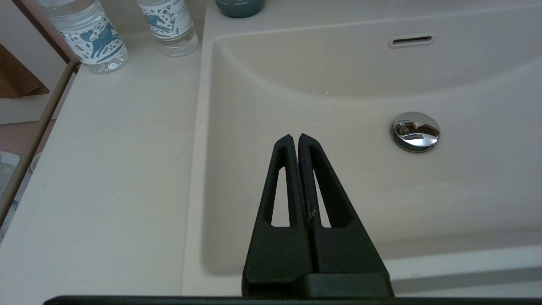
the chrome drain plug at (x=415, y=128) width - 67 millimeters.
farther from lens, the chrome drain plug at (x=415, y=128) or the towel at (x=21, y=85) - The towel.
